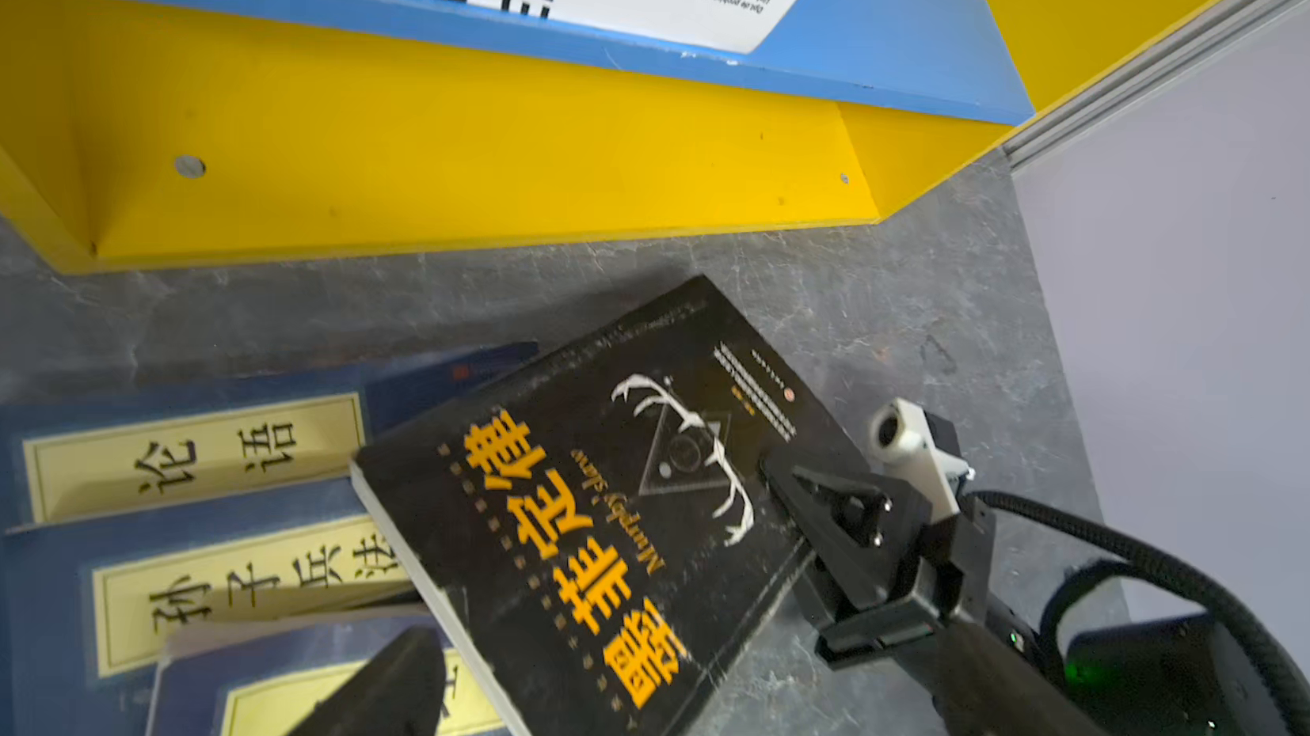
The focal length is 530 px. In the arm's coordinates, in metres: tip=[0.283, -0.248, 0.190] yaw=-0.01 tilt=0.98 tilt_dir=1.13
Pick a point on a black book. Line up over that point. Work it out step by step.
Black book: at (588, 529)
Going straight down, the gripper lands at: (502, 632)
Error right in the picture ≈ 0.031 m
Error up in the picture ≈ 0.033 m
Picture right, in the arm's axes = (cos(yaw), sin(yaw)) = (cos(-0.01), sin(-0.01)) = (1.000, -0.010)
Picture up, in the arm's axes = (-sin(yaw), cos(yaw)) = (0.010, 1.000)
Move = error right × picture right + error up × picture up = 0.031 × (1.000, -0.010) + 0.033 × (0.010, 1.000) = (0.031, 0.033) m
Goal = tip + move = (0.283, -0.248) + (0.031, 0.033) = (0.314, -0.215) m
Distance to move = √(0.031² + 0.033²) = 0.045 m
Lined up before the move (within 0.02 m)? 0.045 ≥ 0.02, so no
